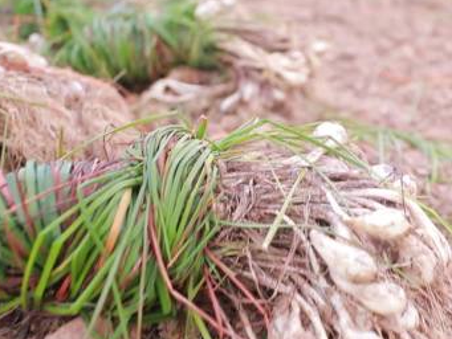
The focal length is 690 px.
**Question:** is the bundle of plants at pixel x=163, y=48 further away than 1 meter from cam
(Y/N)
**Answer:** N

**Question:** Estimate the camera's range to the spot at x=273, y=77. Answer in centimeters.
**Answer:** 63.3

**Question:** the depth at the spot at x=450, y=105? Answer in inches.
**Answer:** 28.6

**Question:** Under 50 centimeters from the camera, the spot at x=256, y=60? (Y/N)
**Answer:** N

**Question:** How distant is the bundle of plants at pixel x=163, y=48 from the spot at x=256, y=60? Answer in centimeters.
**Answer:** 8.7

